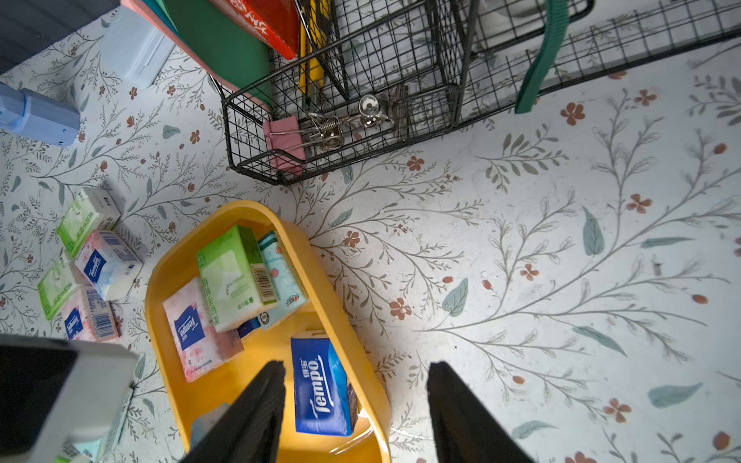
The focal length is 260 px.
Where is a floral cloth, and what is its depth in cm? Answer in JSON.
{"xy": [528, 248], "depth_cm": 21.8}
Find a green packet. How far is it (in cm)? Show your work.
Location: (237, 285)
Opposite edges: (218, 237), (248, 319)
Size in the image = sqrt((248 - 218)**2 + (319 - 237)**2) = 87 px
Actual size ~ 7.4 cm
Distance from the camera = focal length * actual size / size in the image = 260 * 7.4 / 87 = 22.1 cm
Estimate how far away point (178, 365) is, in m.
0.24
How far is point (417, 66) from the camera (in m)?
0.25
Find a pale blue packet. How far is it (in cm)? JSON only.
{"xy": [289, 290], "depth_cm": 24.6}
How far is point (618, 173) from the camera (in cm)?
20.4
